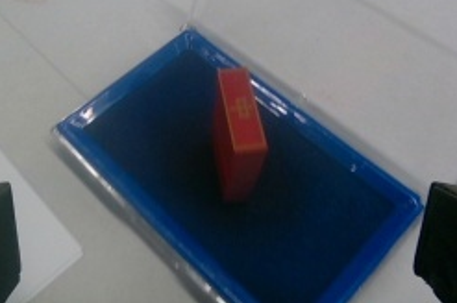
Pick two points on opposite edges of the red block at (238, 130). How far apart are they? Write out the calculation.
Actual span ≈ 4.9 cm
Edges: (231, 70), (247, 198)
Span in the image = √((247 − 231)² + (198 − 70)²) = 129 px
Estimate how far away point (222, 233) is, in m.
0.15
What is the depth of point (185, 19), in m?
0.22
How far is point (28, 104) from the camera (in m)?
0.20
